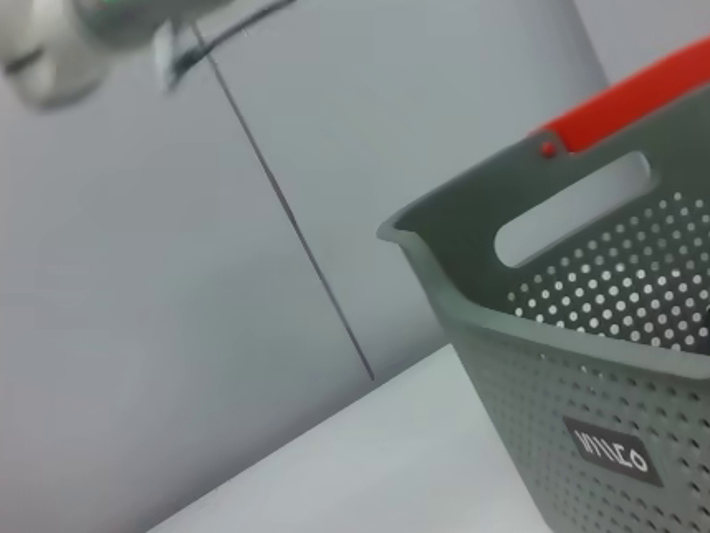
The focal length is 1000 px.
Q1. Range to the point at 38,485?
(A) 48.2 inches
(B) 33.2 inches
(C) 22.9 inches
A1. (B) 33.2 inches

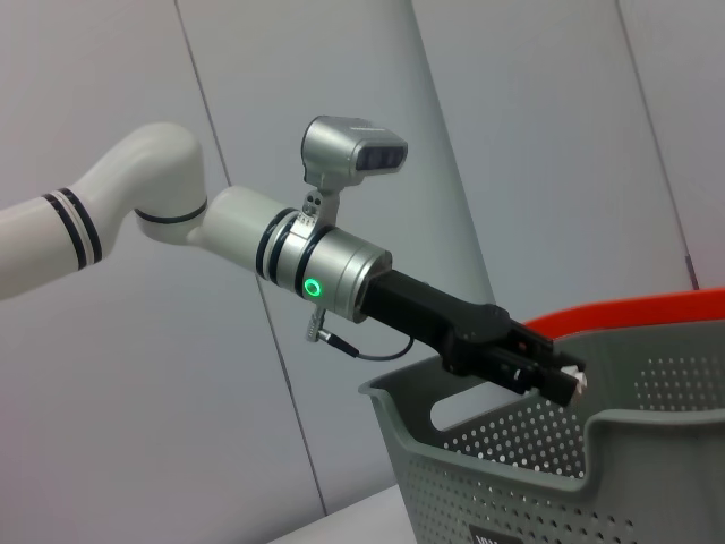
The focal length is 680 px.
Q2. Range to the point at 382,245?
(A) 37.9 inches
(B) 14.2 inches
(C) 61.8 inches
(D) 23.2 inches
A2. (A) 37.9 inches

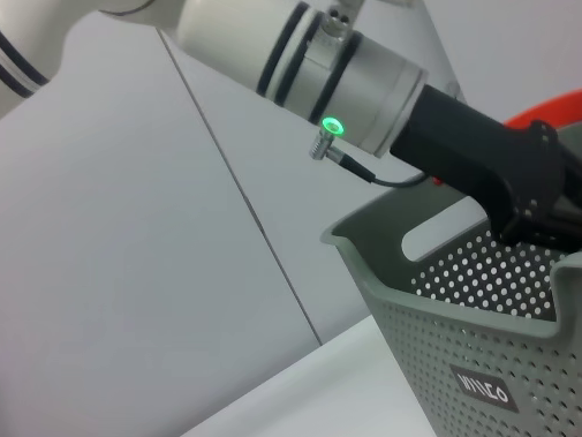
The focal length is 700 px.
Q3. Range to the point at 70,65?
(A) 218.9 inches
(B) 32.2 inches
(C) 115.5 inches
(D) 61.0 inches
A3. (B) 32.2 inches

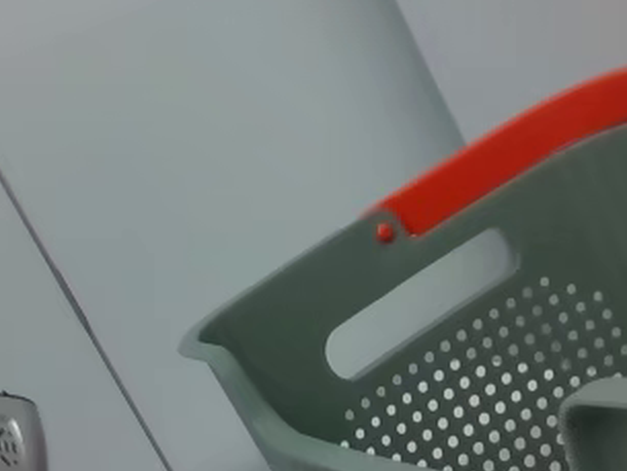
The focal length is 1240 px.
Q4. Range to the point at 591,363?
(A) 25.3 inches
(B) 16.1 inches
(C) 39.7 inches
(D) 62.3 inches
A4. (A) 25.3 inches

